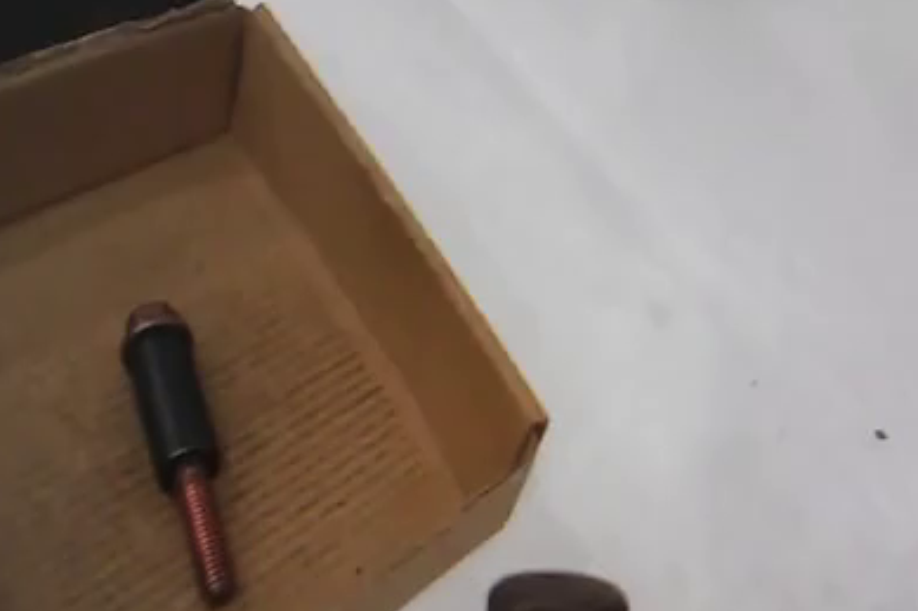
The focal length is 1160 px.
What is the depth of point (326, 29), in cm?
39.8
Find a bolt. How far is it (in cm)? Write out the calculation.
Pixel: (159, 343)
Edges: (151, 461), (218, 446)
Size in the image = √((218 - 151)² + (461 - 446)²) = 69 px
Actual size ≈ 1.6 cm
Distance from the camera = focal length × actual size / size in the image = 1160 × 1.6 / 69 = 26.9 cm
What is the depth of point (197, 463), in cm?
28.3
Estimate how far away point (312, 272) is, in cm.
33.6
